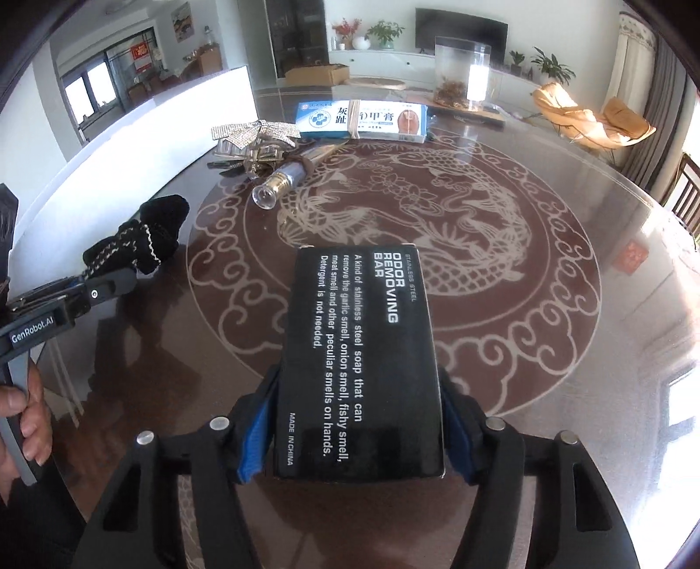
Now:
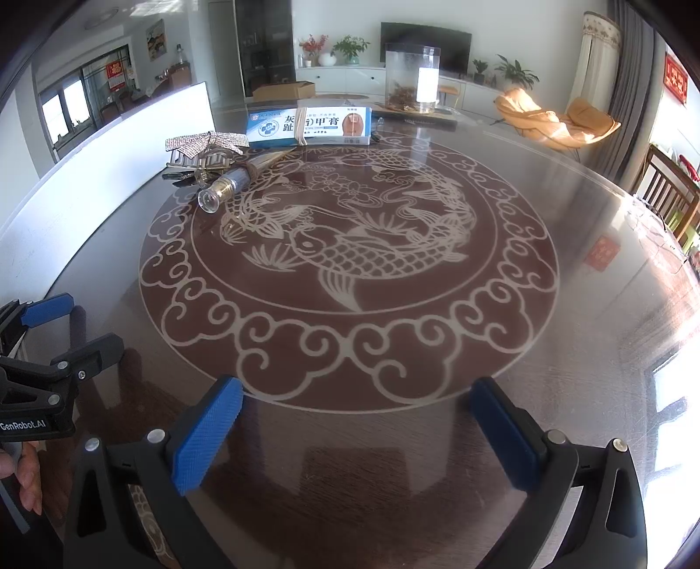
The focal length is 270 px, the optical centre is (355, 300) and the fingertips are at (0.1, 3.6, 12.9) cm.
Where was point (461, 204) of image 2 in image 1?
[517, 218]
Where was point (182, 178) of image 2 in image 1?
[229, 168]
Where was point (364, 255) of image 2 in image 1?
[430, 268]
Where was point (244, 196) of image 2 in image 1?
[299, 192]
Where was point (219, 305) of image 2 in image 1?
[284, 312]
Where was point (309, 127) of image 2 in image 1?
[363, 121]
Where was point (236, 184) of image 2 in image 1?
[293, 179]
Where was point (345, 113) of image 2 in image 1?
[400, 109]
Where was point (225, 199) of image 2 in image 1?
[281, 194]
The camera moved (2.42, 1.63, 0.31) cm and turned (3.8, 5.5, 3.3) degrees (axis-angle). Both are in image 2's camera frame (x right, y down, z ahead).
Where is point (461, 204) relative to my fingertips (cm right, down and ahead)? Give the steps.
In image 1: (517, 218)
Lens distortion: too large to triangulate
Depth by eye ~ 19.8 cm
Right of the camera ~ 8.7 cm
Down from the camera ~ -7.8 cm
Offset = (right, down, depth) - fingertips = (8.7, -7.8, 19.8) - (0.1, 3.6, 12.9) = (8.6, -11.4, 6.9) cm
Would the fingertips close on that exact spot? no
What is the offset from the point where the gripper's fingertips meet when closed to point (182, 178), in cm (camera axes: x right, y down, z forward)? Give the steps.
In image 1: (229, 168)
Lens distortion: too large to triangulate
Depth by eye ~ 19.8 cm
Right of the camera ~ -16.4 cm
Down from the camera ~ -11.6 cm
Offset = (right, down, depth) - fingertips = (-16.4, -11.6, 19.8) - (0.1, 3.6, 12.9) = (-16.5, -15.2, 6.9) cm
Would the fingertips close on that exact spot? no
